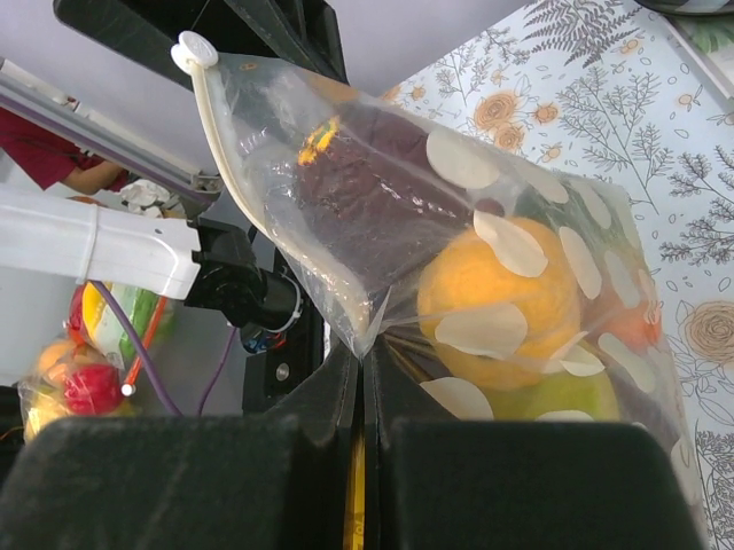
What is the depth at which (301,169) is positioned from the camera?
15.8 centimetres

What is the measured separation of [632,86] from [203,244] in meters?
0.397

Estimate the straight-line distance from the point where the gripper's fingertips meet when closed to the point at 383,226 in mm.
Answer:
38

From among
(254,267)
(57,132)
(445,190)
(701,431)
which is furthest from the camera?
(57,132)

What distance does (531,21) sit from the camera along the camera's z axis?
457 millimetres

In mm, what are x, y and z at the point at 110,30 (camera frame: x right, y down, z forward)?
(-106, -103, 184)

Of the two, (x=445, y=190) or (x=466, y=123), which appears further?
(x=466, y=123)

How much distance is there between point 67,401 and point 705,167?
2.480 ft

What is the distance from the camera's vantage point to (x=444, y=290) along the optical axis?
5.62 inches

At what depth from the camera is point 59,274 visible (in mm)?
366

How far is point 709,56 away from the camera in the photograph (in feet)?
1.082

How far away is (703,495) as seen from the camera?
0.256 metres

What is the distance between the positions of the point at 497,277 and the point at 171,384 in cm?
62.2

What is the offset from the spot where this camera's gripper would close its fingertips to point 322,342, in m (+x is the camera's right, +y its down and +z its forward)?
(-0.048, 0.049, 0.348)

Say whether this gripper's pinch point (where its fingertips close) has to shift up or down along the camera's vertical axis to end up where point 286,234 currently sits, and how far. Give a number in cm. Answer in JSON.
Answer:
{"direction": "up", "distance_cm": 3.4}

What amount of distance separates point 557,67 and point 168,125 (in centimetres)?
55.2

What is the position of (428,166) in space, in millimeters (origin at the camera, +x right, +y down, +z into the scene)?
(22, -42, 166)

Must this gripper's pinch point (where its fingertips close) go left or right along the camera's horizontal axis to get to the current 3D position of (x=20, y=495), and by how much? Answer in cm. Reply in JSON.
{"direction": "left", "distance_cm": 2.3}

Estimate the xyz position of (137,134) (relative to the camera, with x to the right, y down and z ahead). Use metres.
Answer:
(-0.358, -0.226, 0.695)

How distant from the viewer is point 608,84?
1.246 ft

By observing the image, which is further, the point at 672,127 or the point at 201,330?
the point at 201,330

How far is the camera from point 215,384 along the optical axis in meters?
0.589

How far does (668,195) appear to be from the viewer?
32.1cm

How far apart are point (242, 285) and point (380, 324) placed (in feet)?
1.092

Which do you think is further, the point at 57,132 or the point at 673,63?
the point at 57,132

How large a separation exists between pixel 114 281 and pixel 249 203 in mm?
305

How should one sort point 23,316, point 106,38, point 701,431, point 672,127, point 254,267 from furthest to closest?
point 23,316 → point 254,267 → point 672,127 → point 701,431 → point 106,38
